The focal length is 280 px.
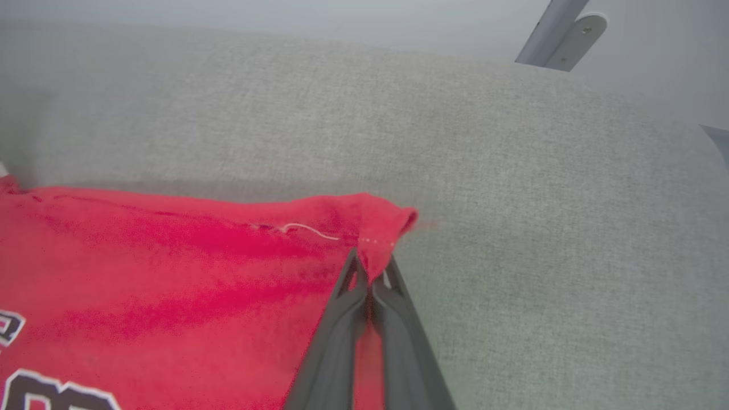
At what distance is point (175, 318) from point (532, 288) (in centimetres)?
21.6

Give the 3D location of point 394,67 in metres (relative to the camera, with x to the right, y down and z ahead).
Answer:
(0.025, -0.112, 0.230)

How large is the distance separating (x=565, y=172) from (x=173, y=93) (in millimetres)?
310

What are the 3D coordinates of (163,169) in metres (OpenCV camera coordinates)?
(-0.147, -0.024, 0.201)

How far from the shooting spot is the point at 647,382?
158 millimetres

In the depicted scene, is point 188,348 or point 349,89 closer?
point 188,348

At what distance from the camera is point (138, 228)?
171mm

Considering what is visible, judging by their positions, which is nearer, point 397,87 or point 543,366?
point 543,366

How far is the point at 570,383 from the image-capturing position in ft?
0.517

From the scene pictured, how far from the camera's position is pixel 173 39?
0.804 ft

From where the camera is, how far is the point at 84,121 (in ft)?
0.713

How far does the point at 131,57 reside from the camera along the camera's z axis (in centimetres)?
23.9

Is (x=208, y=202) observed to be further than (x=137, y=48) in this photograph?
No

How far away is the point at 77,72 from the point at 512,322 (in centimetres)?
40.2

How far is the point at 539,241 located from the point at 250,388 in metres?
0.195

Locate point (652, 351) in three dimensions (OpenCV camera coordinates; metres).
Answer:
(0.178, 0.092, 0.163)

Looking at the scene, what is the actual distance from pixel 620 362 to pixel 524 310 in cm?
6.5

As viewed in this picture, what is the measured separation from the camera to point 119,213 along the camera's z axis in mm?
173

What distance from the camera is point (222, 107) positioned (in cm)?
21.8

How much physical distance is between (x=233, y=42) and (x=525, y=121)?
0.253 metres

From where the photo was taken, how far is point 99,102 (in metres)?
0.223
